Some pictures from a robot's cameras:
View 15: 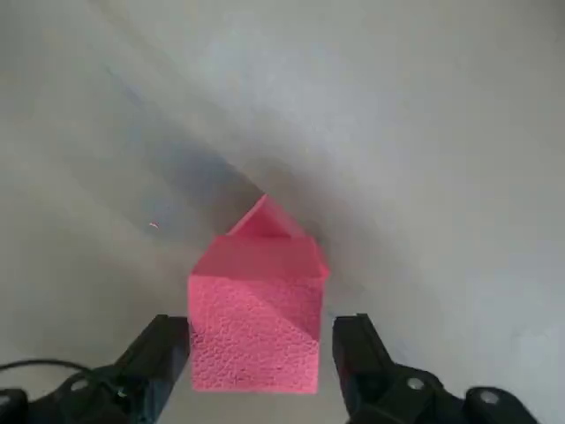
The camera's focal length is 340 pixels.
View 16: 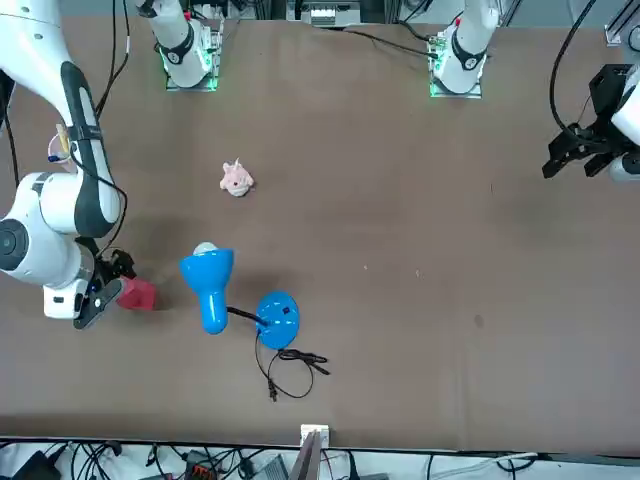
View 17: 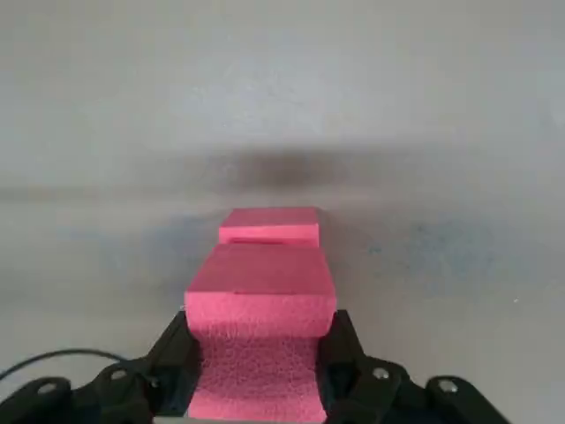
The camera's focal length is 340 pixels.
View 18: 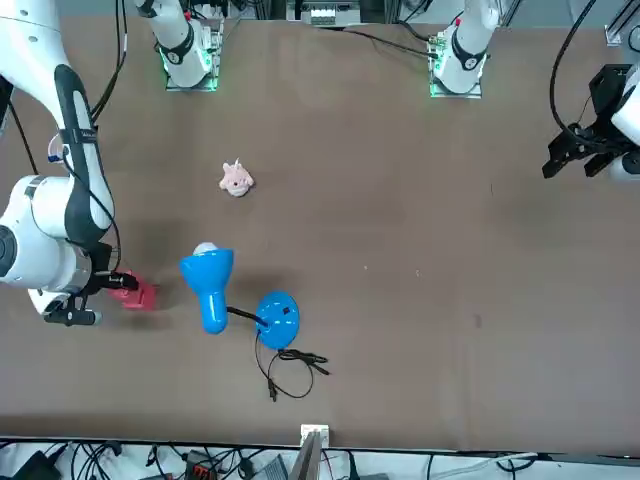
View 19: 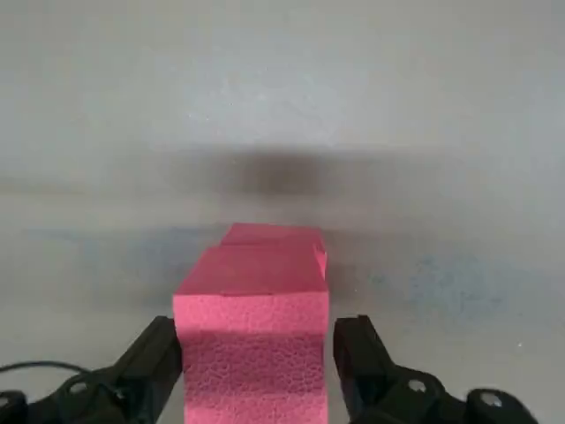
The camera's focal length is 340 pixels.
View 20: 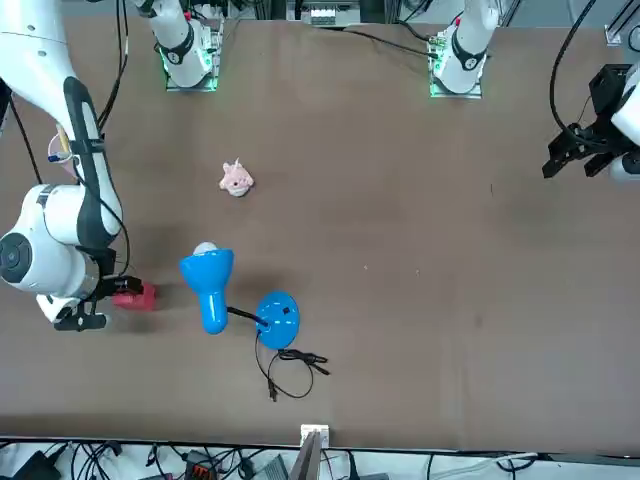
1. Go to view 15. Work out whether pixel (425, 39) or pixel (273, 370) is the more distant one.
pixel (425, 39)
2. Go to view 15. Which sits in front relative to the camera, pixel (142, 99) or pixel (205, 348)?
pixel (205, 348)
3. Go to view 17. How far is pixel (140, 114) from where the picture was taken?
approximately 249 mm
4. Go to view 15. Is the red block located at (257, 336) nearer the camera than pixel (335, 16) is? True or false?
true
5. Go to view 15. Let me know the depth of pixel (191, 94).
approximately 247 mm
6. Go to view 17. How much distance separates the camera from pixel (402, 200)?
approximately 262 mm
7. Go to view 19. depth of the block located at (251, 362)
approximately 121 mm
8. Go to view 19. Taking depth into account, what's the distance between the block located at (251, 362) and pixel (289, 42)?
approximately 193 mm
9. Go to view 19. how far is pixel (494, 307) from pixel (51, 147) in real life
approximately 344 mm
